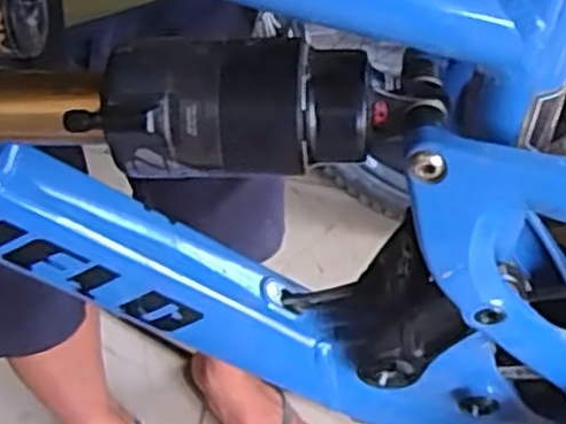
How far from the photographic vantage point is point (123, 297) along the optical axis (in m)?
0.407

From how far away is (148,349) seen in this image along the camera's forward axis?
124.7 cm

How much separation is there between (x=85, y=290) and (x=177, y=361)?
2.803 feet

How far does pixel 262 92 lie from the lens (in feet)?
1.018

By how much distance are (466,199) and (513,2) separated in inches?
3.03

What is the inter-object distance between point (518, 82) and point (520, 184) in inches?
1.52

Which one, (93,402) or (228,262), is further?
(93,402)

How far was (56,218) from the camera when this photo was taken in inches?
15.01

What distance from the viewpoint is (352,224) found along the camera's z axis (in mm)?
1442

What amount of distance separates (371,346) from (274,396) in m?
0.773

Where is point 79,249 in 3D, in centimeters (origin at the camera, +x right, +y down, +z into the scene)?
(-9.5, 1.8, 38.8)

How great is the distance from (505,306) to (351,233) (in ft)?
3.542

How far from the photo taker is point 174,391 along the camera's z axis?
121.3cm

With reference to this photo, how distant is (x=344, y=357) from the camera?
447 mm

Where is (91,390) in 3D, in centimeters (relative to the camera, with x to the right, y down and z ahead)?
(-22.4, 20.8, 97.3)

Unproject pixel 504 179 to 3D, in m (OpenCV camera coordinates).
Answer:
(0.083, -0.012, 0.306)

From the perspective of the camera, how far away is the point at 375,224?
143.6 centimetres

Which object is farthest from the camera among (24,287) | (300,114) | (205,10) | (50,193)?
(24,287)

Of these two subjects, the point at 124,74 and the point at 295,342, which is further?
the point at 295,342

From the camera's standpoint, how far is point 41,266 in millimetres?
391

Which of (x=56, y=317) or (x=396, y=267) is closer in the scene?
(x=396, y=267)

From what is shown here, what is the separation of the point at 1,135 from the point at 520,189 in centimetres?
20.7

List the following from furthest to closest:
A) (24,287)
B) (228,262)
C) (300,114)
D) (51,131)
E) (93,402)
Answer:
1. (93,402)
2. (24,287)
3. (228,262)
4. (51,131)
5. (300,114)
